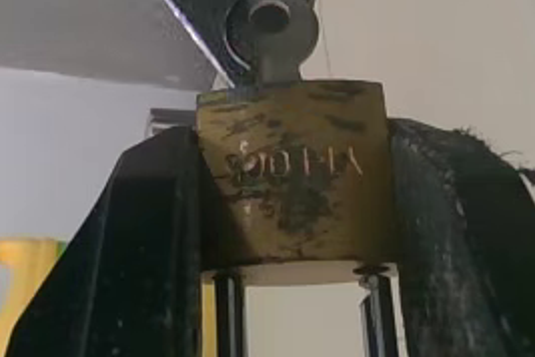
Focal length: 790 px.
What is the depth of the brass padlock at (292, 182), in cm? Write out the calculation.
Actual size ≈ 2.0 cm
Edges: (215, 186), (391, 178)
Size in pixels = sqrt((391 - 215)^2 + (186 - 178)^2) = 176 px
Depth = focal length * actual size / size in pixels = 790 * 2.0 / 176 = 9.0 cm
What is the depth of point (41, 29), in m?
0.867
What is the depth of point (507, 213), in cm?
7.2
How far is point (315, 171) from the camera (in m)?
0.090
